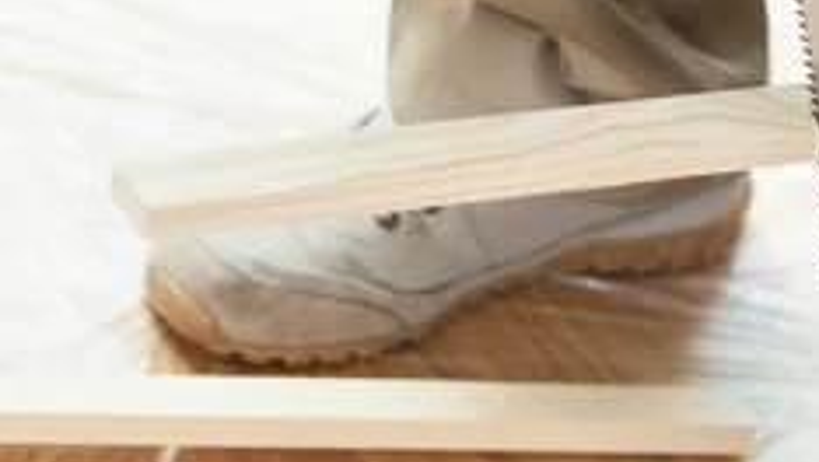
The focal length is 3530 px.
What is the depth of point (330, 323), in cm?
159.1
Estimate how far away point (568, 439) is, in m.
1.551
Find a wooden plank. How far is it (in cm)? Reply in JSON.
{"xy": [512, 159], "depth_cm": 136.7}
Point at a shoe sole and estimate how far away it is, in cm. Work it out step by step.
Pixel: (561, 264)
Opposite edges: (183, 341), (736, 236)
Apparent size = sqrt((736 - 183)^2 + (341 - 236)^2) = 563 px
Real size: about 26.4 cm
Distance from the camera = focal length * real size / apparent size = 3530 * 26.4 / 563 = 165.5 cm
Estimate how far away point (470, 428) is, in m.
1.544
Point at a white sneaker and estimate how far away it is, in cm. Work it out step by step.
Pixel: (421, 267)
Opposite edges: (155, 309), (743, 211)
Apparent size = sqrt((743 - 155)^2 + (309 - 211)^2) = 596 px
Real size: about 27.0 cm
Distance from the camera = focal length * real size / apparent size = 3530 * 27.0 / 596 = 159.9 cm
